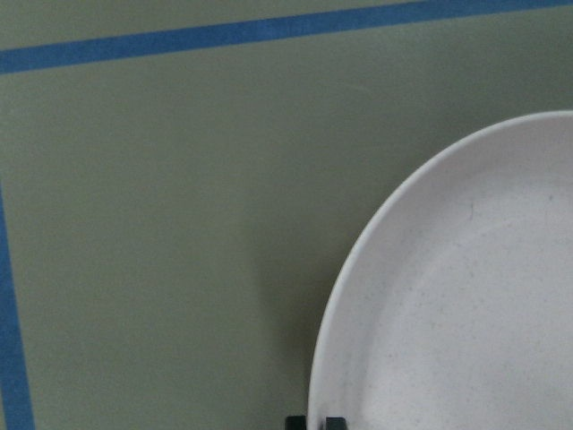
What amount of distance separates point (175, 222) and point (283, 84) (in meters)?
0.07

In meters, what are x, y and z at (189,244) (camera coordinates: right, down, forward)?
(-0.040, 0.011, 0.170)

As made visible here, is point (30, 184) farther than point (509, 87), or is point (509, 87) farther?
point (509, 87)

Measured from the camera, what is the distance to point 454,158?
15.9cm

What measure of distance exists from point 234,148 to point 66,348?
10.3 centimetres

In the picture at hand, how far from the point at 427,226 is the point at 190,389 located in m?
0.12

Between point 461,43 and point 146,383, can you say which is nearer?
point 146,383

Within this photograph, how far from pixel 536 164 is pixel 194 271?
0.15 meters

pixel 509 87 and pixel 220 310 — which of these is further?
pixel 509 87

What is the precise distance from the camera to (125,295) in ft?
0.54

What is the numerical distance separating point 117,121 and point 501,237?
0.17m

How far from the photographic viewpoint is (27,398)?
158mm

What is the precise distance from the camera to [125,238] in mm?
167

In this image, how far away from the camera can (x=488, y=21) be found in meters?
0.19

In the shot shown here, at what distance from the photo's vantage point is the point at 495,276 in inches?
6.87

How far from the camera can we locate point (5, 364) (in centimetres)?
15.8

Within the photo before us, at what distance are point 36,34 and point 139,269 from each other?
10.5 centimetres

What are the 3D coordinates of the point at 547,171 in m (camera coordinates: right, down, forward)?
(0.108, -0.019, 0.172)

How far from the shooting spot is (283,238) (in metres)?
0.17

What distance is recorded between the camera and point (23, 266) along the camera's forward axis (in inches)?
6.36

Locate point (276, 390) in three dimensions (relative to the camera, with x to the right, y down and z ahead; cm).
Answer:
(-0.4, 7.0, 17.0)
